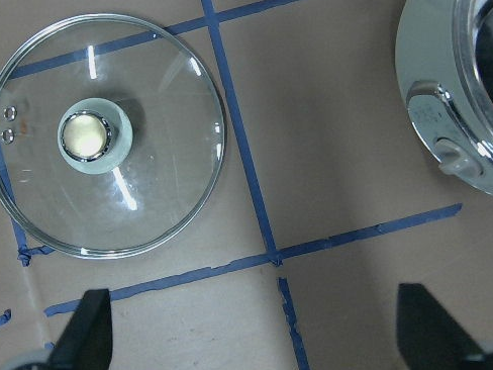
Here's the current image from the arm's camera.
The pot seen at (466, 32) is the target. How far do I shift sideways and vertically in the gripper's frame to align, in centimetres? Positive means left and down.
(-16.3, -10.8)

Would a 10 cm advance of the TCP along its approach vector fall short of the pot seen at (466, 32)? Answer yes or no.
yes

